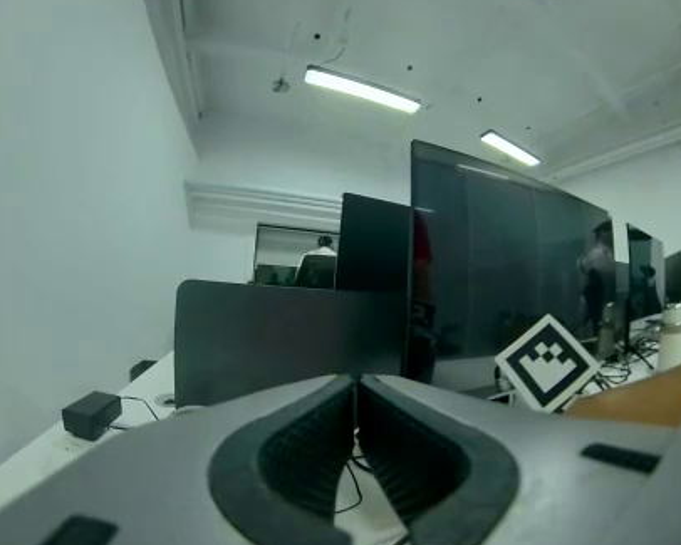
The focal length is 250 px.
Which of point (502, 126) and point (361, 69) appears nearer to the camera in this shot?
point (361, 69)

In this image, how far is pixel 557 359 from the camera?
16.4 cm

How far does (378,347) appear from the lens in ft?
1.473

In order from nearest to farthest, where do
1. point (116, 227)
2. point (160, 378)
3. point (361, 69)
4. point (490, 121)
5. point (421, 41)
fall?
point (160, 378) < point (116, 227) < point (421, 41) < point (361, 69) < point (490, 121)

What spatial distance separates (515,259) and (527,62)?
3.222 meters

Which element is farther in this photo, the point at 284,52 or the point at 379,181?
the point at 379,181

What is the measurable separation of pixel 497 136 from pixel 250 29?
9.909 feet

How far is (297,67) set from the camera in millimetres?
2315

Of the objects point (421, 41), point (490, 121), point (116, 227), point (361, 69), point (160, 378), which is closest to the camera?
point (160, 378)

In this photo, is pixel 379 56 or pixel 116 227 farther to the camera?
pixel 379 56

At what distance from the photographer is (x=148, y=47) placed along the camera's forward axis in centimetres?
106.7

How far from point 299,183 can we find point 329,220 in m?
0.706

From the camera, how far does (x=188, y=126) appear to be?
2.663m

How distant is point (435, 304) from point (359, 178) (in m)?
3.529

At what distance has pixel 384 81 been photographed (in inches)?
97.70

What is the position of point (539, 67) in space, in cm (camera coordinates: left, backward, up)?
(-223.9, -183.5, 225.3)

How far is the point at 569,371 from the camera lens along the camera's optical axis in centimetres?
15.4

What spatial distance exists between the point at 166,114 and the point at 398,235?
2.330 m

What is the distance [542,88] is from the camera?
6.855 feet

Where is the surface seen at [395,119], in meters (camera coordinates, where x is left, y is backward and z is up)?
(-0.753, -3.090, 2.114)

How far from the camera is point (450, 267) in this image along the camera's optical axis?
0.328 m

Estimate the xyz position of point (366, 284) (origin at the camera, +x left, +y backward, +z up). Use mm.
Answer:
(-57, -554, -26)

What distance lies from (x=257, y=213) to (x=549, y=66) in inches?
160.36
